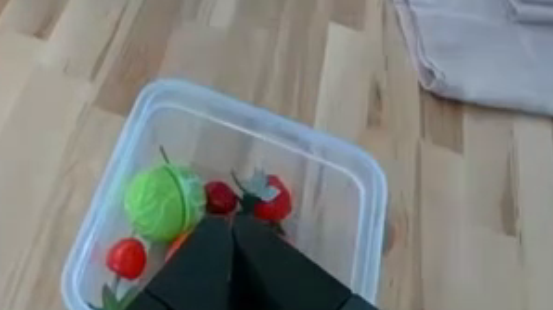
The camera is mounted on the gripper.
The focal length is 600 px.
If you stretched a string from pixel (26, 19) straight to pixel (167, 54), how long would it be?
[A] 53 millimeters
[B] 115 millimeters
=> [B]
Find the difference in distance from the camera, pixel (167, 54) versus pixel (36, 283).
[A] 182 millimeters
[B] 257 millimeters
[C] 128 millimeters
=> [C]
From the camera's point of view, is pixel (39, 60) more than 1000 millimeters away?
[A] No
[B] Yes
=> [A]
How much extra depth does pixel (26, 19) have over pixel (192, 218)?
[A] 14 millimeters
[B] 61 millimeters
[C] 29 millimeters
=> [B]
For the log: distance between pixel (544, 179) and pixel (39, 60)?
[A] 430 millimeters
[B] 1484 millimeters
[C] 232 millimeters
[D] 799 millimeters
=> [A]
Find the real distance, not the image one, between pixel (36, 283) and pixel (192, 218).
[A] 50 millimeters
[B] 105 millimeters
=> [B]
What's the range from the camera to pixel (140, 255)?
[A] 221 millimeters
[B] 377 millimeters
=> [B]
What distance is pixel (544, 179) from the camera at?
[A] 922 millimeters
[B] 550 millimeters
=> [B]
